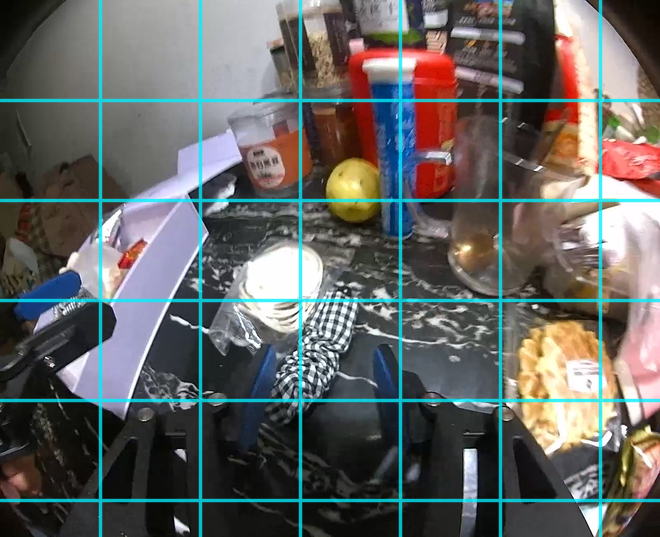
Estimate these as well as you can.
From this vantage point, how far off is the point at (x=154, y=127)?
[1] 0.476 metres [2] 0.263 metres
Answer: [1]
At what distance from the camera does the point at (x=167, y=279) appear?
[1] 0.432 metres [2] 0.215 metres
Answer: [2]
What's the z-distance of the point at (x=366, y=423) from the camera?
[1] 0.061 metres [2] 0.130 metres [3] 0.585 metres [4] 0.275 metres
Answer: [2]
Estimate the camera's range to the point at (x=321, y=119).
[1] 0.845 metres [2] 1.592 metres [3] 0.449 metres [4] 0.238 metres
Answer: [4]
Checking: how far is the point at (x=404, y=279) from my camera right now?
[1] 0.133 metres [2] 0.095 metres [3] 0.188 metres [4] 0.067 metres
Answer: [3]
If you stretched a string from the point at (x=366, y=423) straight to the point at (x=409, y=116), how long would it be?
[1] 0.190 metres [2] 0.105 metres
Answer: [1]
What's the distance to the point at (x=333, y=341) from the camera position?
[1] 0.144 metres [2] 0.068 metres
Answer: [1]
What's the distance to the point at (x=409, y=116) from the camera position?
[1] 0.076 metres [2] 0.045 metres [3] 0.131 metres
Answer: [3]
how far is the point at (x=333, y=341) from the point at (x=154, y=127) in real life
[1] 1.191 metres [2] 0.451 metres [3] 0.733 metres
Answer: [3]
